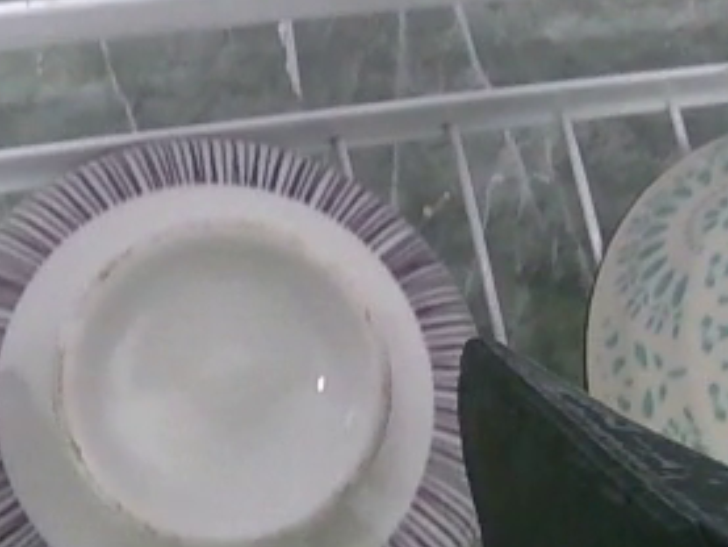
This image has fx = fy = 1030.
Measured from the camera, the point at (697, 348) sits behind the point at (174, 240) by 45 millimetres.
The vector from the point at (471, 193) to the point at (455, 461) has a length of 110 millimetres.
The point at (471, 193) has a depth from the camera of 270 millimetres.
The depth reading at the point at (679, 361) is 199 millimetres.
